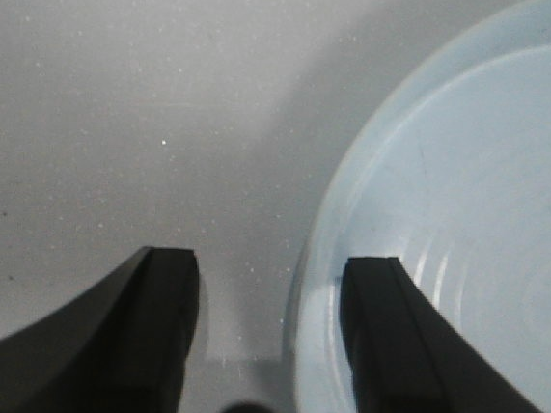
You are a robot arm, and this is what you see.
camera-to-point (400, 184) distance (cm): 14.0
point (71, 0) depth from viewpoint (cm): 12.1
camera range to point (495, 18) (cm): 12.3
point (405, 409) z distance from camera (cm): 7.0
